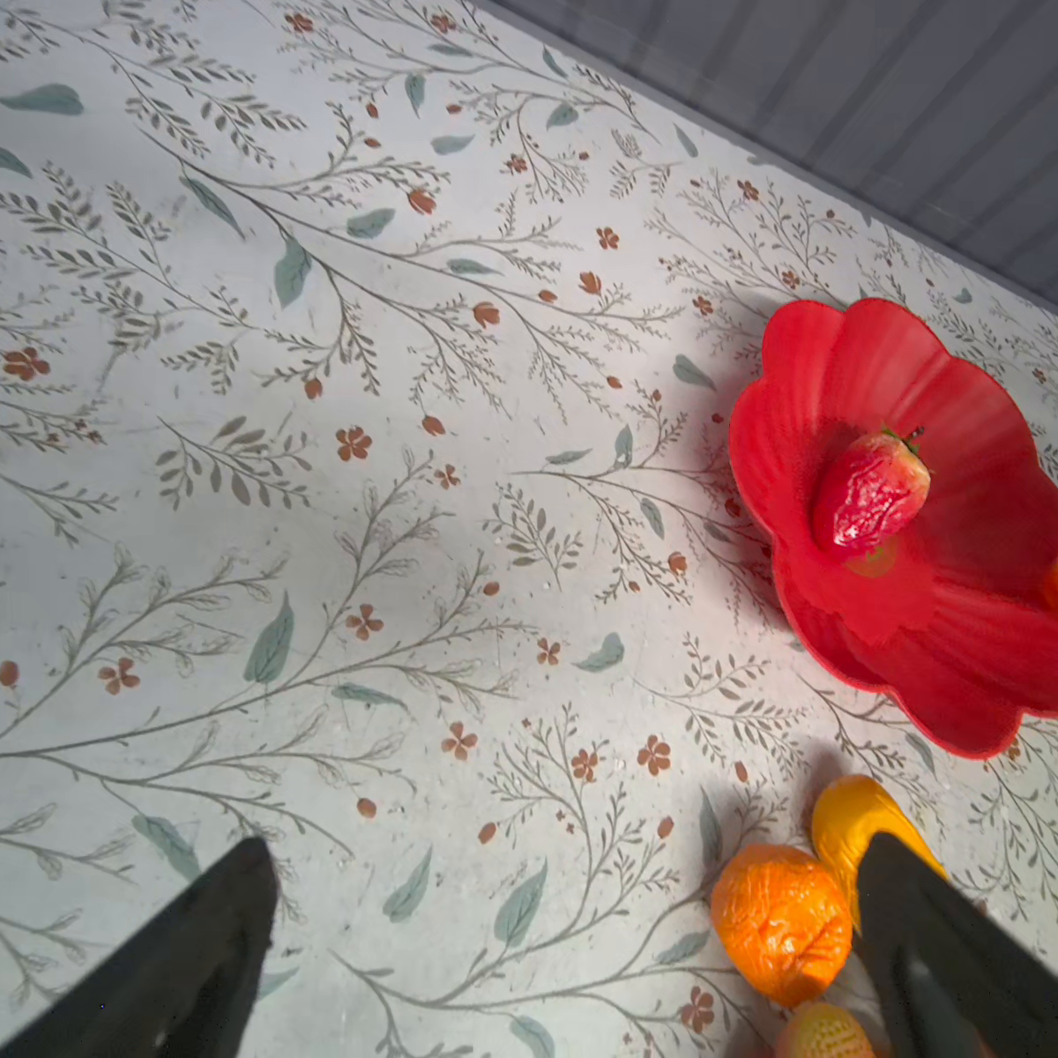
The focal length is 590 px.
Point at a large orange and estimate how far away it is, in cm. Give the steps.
Pixel: (778, 901)
Opposite edges: (736, 967), (830, 872)
Span in the image = √((830 - 736)² + (967 - 872)²) = 134 px
Physical span ≈ 5.1 cm
Distance = focal length · physical span / span in the image = 590 · 5.1 / 134 = 22.5 cm
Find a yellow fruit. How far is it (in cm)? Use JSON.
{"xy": [855, 809], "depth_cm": 27.1}
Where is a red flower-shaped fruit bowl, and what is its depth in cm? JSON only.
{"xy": [926, 622], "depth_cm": 36.6}
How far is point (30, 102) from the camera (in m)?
0.277
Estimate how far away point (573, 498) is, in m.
0.310
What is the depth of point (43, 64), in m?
0.285
